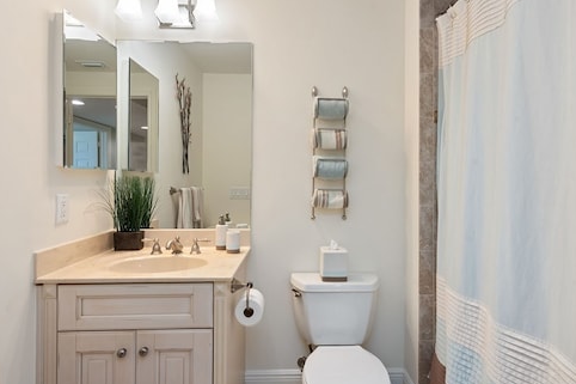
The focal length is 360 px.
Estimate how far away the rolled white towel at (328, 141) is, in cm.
193.8
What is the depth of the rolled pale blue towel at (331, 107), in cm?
193.8
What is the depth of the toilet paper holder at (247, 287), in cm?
154.1
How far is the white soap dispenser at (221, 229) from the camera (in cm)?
194.2
